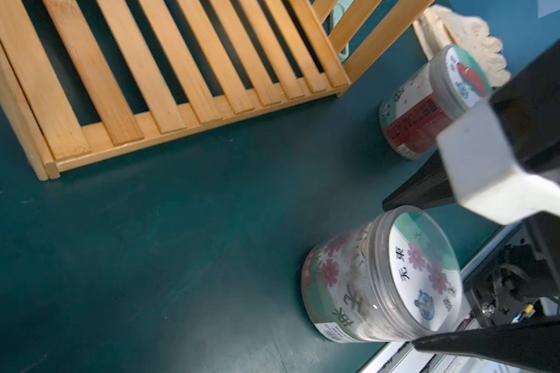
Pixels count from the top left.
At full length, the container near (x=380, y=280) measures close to 4 in.
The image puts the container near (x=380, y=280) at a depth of 7 in.
